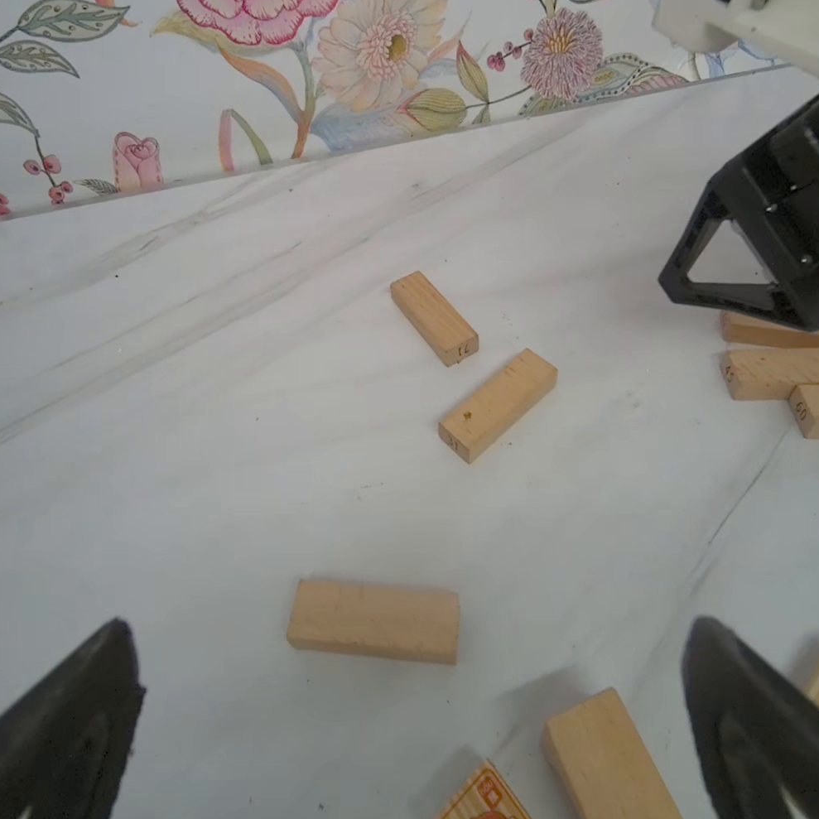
The sideways direction that takes the gripper away from the orange-print block at pixel 494,802 is left.
The orange-print block at pixel 494,802 is placed, relative to the plain block at pixel 362,620, to the right in this shot.
In this shot, the vertical image direction of the orange-print block at pixel 494,802 with respect to the plain block at pixel 362,620 is down.
